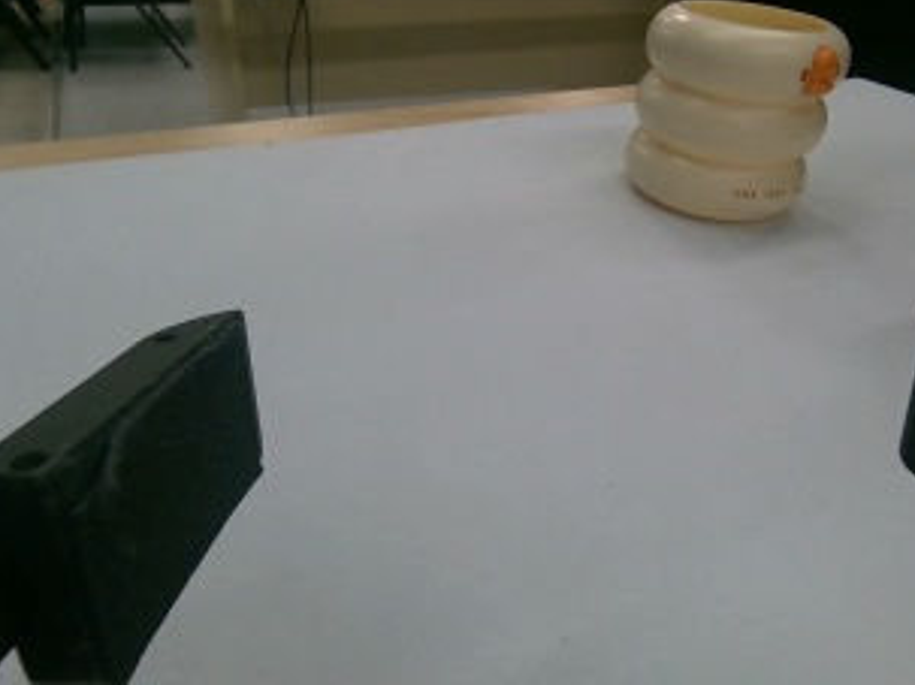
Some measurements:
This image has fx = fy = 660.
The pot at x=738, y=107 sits 0.33 metres from the camera.
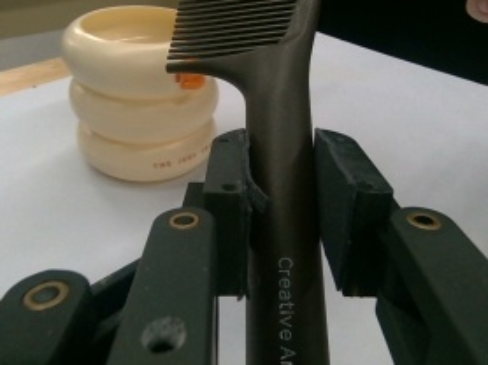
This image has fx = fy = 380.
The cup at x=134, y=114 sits 0.23 metres from the camera.
